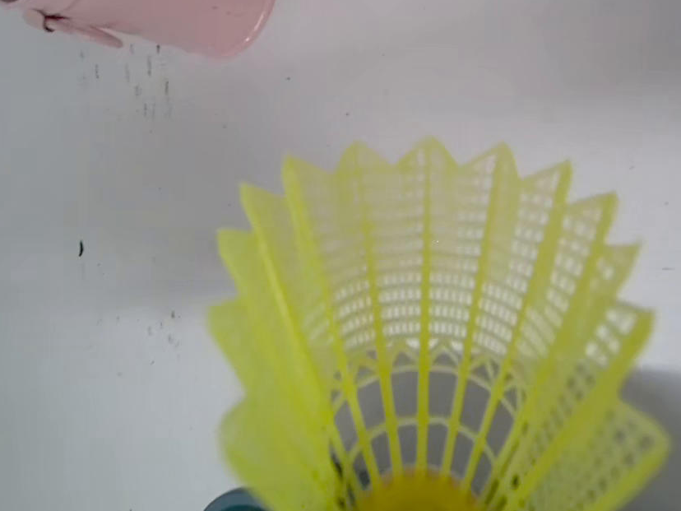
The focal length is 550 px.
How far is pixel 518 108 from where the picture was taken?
0.227 meters

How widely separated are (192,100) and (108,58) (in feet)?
0.333

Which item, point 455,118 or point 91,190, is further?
point 91,190

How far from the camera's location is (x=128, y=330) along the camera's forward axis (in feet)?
1.354

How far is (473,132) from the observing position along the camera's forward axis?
0.790 ft

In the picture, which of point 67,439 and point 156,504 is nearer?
point 156,504

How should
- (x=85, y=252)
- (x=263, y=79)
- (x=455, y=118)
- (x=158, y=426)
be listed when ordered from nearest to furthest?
(x=455, y=118), (x=263, y=79), (x=158, y=426), (x=85, y=252)

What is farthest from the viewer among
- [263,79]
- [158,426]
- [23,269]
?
[23,269]

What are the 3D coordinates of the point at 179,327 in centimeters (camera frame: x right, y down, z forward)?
(-10.0, 4.0, 37.8)

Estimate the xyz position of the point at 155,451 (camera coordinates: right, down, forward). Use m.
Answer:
(-0.119, 0.118, 0.400)

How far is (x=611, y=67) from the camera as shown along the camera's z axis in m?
0.203

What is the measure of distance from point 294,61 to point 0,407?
41.2cm

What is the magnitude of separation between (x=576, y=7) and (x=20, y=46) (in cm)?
46.9

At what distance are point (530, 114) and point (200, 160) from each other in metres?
0.213

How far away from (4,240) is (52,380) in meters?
0.129

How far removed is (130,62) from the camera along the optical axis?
396mm

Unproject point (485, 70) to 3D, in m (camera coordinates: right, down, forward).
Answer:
(0.066, -0.078, 0.235)

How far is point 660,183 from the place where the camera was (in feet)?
0.644

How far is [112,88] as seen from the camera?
0.412 meters

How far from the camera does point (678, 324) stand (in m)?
0.197

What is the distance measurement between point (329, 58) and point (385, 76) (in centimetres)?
3.8

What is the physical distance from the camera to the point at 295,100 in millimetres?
304

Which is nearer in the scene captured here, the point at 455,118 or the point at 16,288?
the point at 455,118
